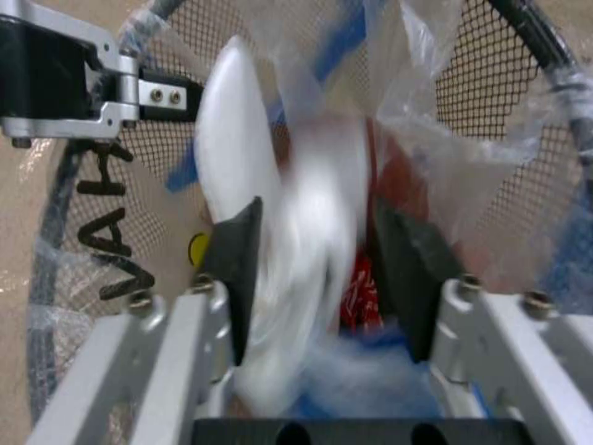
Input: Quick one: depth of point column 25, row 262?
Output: I'd say 0.545 m.
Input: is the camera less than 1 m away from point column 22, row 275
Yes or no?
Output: Yes.
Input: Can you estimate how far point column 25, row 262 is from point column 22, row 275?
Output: roughly 0.021 m
